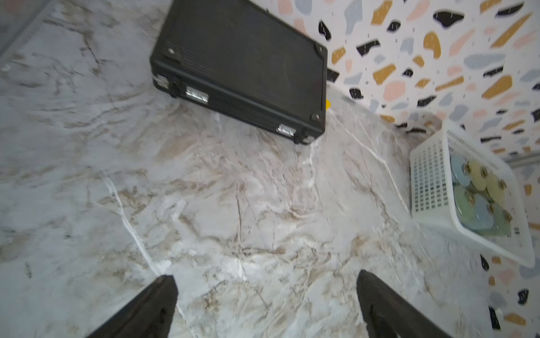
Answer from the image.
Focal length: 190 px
* **the black case at pixel 231,60 depth along approach from fingertips (m):** 0.286
* **in-hand camera vertical offset from the gripper's centerline to the black case at pixel 231,60 (m; positive means down):** -0.105
* **the black case at pixel 231,60 left or right of hand:** left
